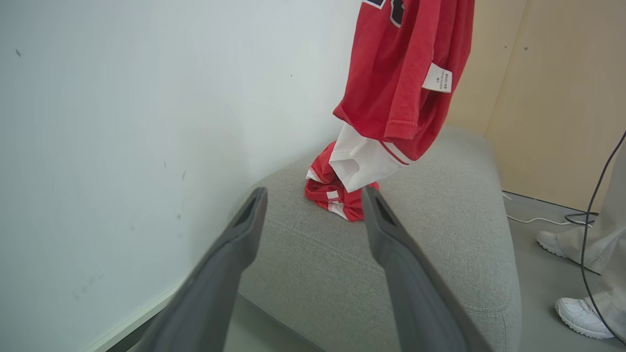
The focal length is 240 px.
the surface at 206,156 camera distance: 0.548 m
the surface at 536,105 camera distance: 1.127 m
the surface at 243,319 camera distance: 0.583 m
